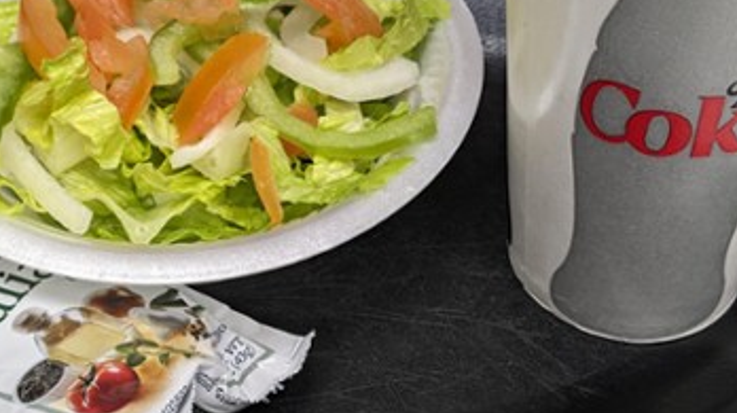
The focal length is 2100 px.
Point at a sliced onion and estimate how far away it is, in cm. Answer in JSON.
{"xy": [344, 81], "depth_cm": 53.6}
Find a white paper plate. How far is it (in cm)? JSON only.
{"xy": [168, 261], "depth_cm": 48.0}
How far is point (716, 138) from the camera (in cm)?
44.8
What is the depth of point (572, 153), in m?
0.466
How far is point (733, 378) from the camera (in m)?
0.471
